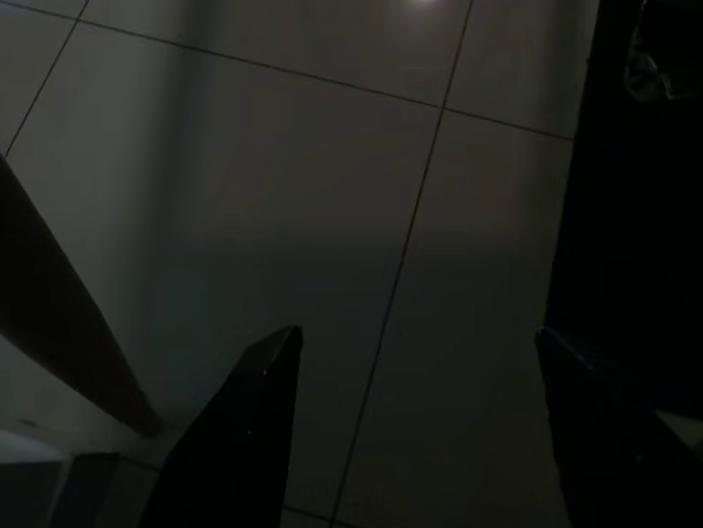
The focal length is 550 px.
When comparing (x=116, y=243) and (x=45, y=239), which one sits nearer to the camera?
(x=45, y=239)

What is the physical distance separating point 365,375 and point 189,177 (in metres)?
0.398

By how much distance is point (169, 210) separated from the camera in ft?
2.721

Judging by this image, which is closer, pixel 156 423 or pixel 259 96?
pixel 156 423

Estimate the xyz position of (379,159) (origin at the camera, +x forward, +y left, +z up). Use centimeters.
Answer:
(84.4, -4.3, 15.9)

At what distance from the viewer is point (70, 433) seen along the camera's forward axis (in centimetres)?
72.6

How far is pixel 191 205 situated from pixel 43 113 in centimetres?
28.1

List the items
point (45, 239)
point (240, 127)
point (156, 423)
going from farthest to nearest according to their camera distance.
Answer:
point (240, 127) → point (156, 423) → point (45, 239)

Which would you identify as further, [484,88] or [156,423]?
[484,88]

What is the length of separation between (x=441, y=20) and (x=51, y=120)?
63.6 cm

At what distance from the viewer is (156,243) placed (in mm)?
814

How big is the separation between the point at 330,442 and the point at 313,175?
0.387 m

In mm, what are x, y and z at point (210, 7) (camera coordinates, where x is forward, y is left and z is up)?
(927, 229, 421)

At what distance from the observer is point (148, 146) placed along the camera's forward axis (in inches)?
33.87

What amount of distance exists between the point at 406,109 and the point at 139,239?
1.466 ft

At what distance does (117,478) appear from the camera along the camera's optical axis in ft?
2.327

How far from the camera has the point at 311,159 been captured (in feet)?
2.778

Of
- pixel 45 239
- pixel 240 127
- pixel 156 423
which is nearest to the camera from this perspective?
pixel 45 239

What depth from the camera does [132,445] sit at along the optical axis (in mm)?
720

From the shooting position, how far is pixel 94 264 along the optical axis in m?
0.807

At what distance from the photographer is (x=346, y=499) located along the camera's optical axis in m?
0.683

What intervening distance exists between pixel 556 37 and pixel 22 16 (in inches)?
34.20

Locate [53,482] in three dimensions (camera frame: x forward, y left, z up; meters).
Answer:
(0.605, 0.321, -0.237)
